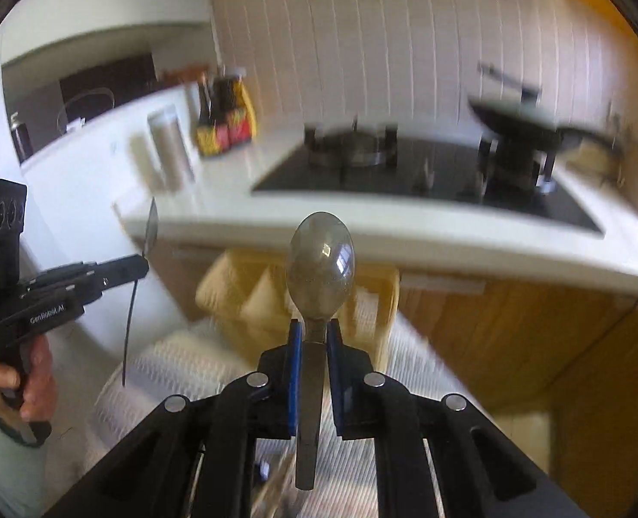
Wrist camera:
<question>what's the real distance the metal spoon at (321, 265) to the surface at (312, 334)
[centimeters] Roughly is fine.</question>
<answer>3 cm</answer>
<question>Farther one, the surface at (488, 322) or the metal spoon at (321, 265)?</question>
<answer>The surface at (488, 322)</answer>
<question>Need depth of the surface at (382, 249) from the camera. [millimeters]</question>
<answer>374 mm</answer>
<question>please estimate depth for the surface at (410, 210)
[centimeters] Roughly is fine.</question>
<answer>38 cm</answer>
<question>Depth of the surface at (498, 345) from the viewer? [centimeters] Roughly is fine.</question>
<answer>47 cm</answer>
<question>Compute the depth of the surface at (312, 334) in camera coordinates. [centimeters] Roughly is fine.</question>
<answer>13 cm</answer>
